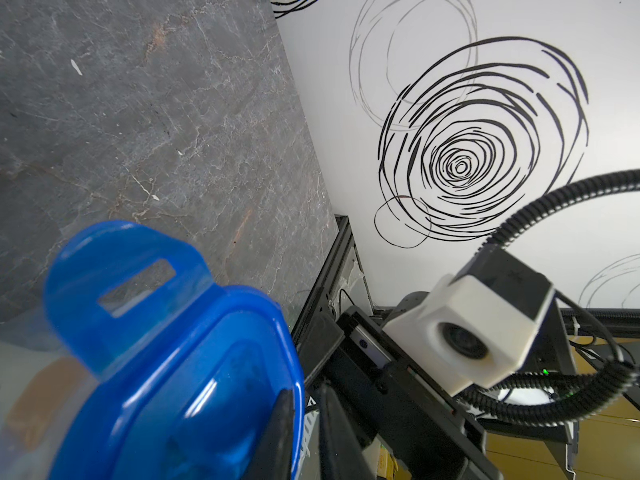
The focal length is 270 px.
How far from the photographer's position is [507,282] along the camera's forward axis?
11.4 cm

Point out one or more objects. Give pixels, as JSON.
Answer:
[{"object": "tan-capped cream bottle", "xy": [43, 390]}]

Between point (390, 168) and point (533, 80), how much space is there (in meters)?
0.230

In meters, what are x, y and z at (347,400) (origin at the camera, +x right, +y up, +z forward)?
(0.018, -0.102, 0.182)

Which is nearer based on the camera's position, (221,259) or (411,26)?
(221,259)

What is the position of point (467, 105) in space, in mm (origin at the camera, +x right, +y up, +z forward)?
(236, 203, 449)

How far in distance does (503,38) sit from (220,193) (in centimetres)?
44.2

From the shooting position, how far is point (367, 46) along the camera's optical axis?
0.447 metres

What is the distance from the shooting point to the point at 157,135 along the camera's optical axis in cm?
21.7

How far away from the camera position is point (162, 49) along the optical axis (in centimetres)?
22.8

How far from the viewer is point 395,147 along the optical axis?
51.4 cm

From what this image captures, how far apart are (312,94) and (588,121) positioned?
0.426 metres

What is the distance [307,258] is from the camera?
435mm

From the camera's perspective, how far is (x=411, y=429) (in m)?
0.155

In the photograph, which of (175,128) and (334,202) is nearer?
(175,128)

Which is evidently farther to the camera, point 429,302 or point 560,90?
point 560,90

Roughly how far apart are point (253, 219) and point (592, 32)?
49.1cm

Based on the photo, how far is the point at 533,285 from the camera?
115mm
